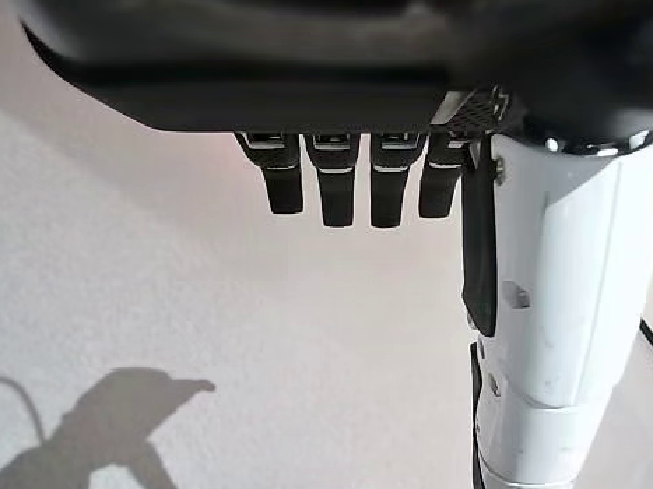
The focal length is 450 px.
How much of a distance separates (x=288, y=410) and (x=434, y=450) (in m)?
0.283

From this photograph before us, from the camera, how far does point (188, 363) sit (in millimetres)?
619

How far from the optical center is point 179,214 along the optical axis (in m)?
0.724

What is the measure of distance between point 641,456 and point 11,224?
1357mm

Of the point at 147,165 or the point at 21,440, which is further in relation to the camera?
the point at 147,165

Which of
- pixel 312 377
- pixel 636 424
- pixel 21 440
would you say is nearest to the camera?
pixel 21 440

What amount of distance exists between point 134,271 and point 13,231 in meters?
0.143

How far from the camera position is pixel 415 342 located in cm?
85.4

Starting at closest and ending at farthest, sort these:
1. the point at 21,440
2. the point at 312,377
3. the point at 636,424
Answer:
1. the point at 21,440
2. the point at 312,377
3. the point at 636,424

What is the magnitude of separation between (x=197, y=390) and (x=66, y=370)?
151 millimetres

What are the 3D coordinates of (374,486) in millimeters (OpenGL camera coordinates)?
(72, -367, -672)

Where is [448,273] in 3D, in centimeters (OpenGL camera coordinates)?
(27.8, -6.7, -101.1)

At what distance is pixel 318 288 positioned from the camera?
0.794 metres

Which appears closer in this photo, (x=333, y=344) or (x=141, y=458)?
(x=141, y=458)

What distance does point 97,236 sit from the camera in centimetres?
64.1

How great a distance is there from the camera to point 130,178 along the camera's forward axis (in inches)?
28.00

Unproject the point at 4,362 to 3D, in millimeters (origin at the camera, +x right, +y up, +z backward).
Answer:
(-345, -128, -519)

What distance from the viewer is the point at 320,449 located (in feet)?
2.150

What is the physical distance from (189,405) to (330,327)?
0.259 metres

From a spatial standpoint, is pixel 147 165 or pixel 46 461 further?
pixel 147 165

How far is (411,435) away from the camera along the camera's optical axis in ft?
2.462

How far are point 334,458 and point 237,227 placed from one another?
1.292 feet

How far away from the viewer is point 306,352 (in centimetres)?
72.1
